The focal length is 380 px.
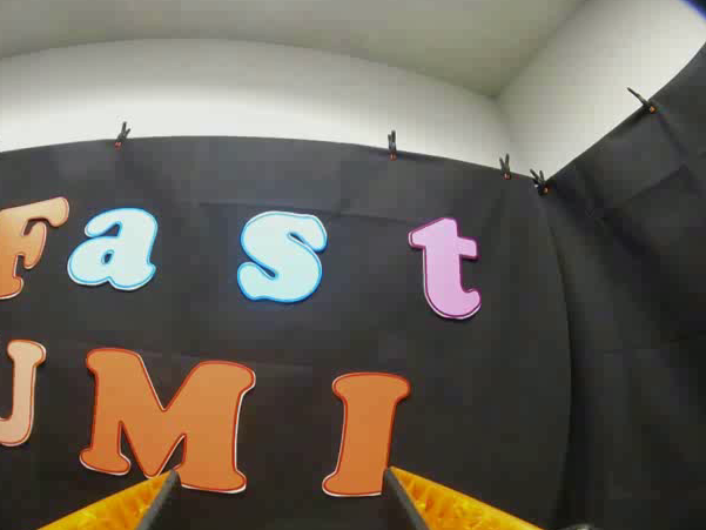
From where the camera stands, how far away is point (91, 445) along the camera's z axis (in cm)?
53.1

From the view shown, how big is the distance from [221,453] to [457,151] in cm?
219.2

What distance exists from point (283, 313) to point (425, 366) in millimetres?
307

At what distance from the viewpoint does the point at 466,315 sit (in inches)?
32.30

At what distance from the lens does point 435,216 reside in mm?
966

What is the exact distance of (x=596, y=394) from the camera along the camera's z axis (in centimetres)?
70.0

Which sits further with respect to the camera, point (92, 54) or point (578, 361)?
point (92, 54)

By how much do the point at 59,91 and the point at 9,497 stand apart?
230.0cm

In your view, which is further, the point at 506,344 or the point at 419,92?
the point at 419,92

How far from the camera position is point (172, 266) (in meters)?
0.75

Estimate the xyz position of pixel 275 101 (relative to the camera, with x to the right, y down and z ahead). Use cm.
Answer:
(-37.4, -103.5, 190.4)

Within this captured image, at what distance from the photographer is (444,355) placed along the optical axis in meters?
0.76

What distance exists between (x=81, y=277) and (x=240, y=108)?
147.6cm

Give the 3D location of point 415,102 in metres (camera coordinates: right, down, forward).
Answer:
(0.445, -1.221, 2.309)

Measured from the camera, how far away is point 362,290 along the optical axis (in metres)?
0.79

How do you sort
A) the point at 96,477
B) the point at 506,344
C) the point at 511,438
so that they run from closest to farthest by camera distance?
the point at 96,477 → the point at 511,438 → the point at 506,344

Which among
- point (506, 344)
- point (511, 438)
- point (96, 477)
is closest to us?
point (96, 477)

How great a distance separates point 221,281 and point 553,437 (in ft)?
2.71

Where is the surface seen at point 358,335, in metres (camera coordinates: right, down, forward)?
(0.013, 0.156, 0.741)

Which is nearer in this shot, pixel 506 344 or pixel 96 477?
pixel 96 477

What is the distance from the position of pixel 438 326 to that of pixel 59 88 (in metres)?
2.41

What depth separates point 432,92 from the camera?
2.44 meters

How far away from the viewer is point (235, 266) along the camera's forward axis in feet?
2.52
